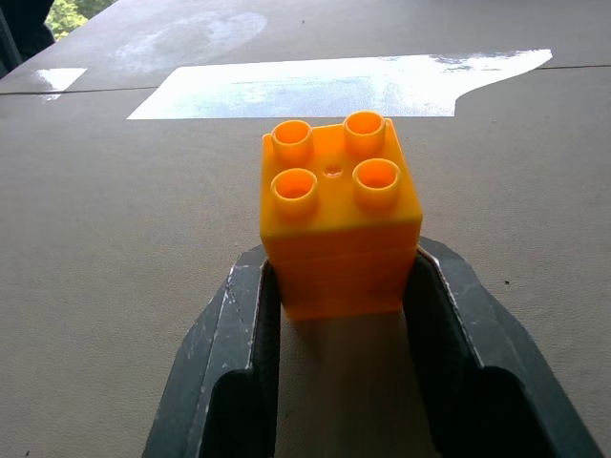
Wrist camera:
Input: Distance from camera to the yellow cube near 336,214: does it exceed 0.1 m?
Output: no
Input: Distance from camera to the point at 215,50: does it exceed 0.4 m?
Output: no
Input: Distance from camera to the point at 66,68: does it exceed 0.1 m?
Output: yes
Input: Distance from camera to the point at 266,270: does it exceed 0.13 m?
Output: no
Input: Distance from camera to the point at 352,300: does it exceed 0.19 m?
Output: no
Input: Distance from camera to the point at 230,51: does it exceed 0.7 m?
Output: no
